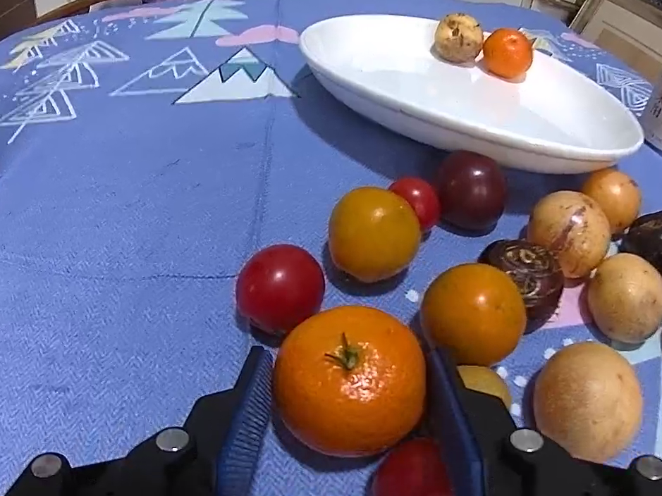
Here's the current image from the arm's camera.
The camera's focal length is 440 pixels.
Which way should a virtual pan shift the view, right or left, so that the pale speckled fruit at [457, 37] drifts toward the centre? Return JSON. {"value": "right"}
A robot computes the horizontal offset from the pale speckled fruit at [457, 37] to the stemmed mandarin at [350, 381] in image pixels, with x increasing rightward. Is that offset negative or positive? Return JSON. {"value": "negative"}
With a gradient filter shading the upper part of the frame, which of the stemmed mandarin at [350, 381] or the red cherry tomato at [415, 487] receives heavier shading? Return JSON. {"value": "the stemmed mandarin"}
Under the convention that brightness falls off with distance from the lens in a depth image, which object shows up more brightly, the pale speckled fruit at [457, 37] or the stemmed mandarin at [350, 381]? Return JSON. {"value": "the stemmed mandarin"}
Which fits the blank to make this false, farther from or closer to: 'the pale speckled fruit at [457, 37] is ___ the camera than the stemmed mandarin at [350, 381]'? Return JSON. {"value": "closer to"}
